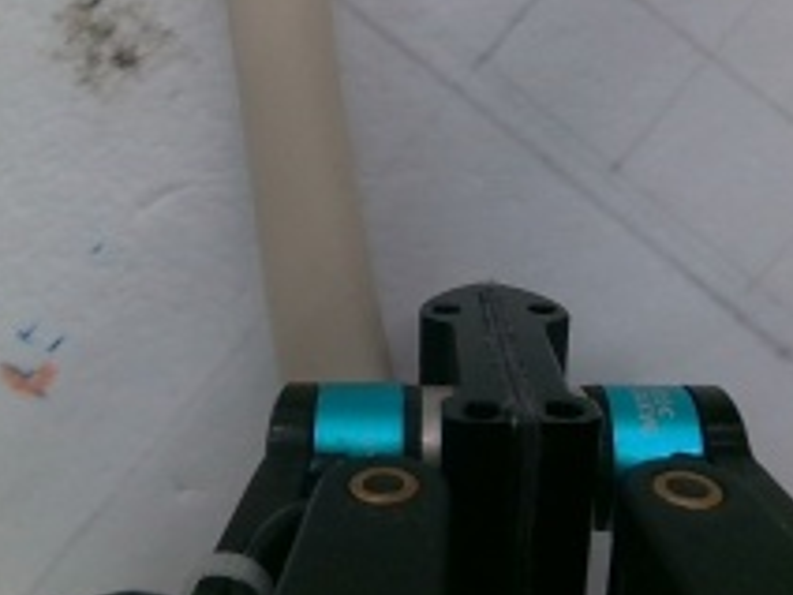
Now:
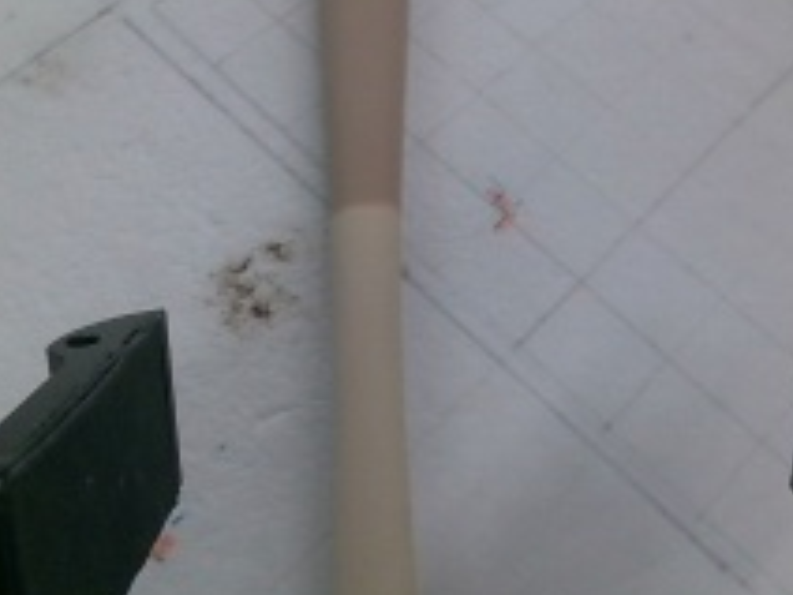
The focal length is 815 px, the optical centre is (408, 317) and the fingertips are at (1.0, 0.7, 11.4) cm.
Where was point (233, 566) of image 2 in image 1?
[127, 396]
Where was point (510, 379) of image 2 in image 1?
[472, 113]
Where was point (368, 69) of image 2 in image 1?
out of view
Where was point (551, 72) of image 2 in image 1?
out of view
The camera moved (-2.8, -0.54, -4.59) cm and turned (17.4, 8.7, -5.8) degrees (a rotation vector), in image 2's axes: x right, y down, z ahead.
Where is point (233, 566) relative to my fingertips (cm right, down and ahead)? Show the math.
Match in image 1: (127, 396)
Lens distortion: small
Corrected for the turn = (127, 396) rotated by (-17.4, -8.7, 5.8) degrees = (-72, 636)
Shift in x = -72 - 233 = -305 px
Pixels from centre = -72 - 408 = -480 px
Depth = (focal length * move right - pixels from centre * move ahead) / shift = (815 * (-2.8) - (-480) * (-4.59)) / (-305) = (-2282 - 2203.2) / (-305) = -4485.2 / (-305) = 14.7 cm
Right of the camera = (x - centre x) * depth / focal length = (233 - 408) * 14.7 / 815 = -3.2 cm
Down from the camera = (y - centre y) * depth / focal length = (566 - 317) * 14.7 / 815 = 4.5 cm
Offset = (right, down, depth) - fingertips = (-3.2, 4.5, 14.7) - (1.0, 0.7, 11.4) = (-4.2, 3.8, 3.3) cm
Between the fingers? no
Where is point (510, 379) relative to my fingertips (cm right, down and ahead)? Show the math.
Match in image 1: (472, 113)
Lens distortion: small
Corrected for the turn = (472, 113) rotated by (-17.4, -8.7, 5.8) degrees = (355, 366)
Shift in x = 355 - 510 = -155 px
Pixels from centre = 355 - 408 = -53 px
Depth = (focal length * move right - pixels from centre * move ahead) / shift = (815 * (-2.8) - (-53) * (-4.59)) / (-155) = (-2282 - 243.27) / (-155) = -2525.27 / (-155) = 16.3 cm
Right of the camera = (x - centre x) * depth / focal length = (510 - 408) * 16.3 / 815 = 2.0 cm
Down from the camera = (y - centre y) * depth / focal length = (379 - 317) * 16.3 / 815 = 1.2 cm
Offset = (right, down, depth) - fingertips = (2.0, 1.2, 16.3) - (1.0, 0.7, 11.4) = (1.0, 0.5, 4.9) cm
Between the fingers? no
